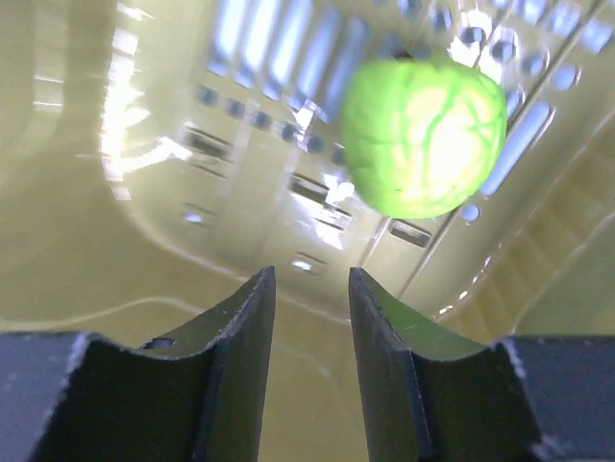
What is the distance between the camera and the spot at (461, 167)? 6.4 inches from the camera.
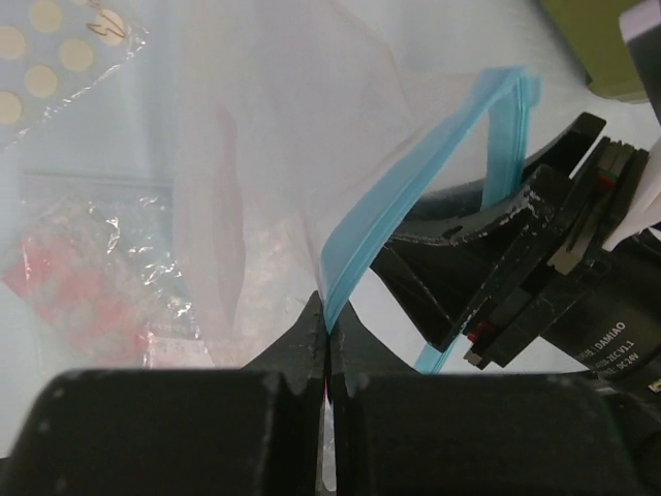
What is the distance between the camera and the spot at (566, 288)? 5.8 inches from the camera.
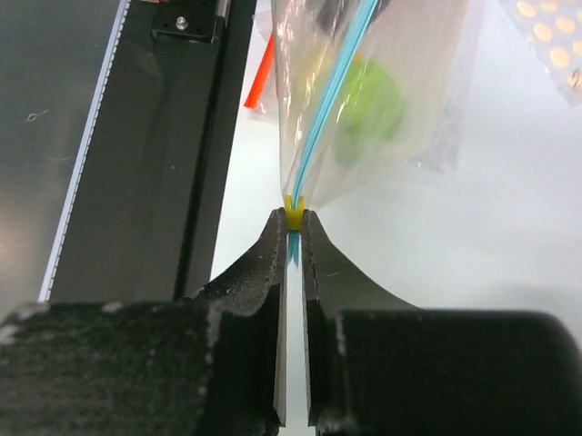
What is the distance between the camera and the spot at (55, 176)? 15.0 inches from the camera.
